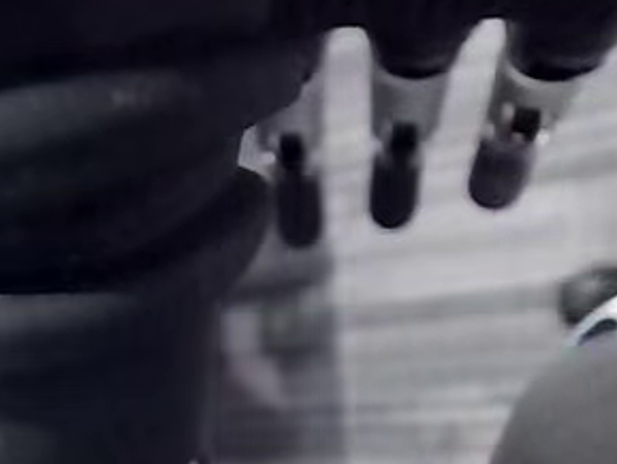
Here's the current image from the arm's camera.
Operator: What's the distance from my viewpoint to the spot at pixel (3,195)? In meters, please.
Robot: 0.051 m
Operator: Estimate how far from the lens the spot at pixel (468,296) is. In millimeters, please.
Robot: 563 mm
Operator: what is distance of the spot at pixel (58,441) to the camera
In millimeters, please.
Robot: 62 mm
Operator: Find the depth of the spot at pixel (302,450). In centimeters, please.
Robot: 63.8 cm
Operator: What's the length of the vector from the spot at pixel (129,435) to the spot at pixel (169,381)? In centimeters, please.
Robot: 0.7 cm
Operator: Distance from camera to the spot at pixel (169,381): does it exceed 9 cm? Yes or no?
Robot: no
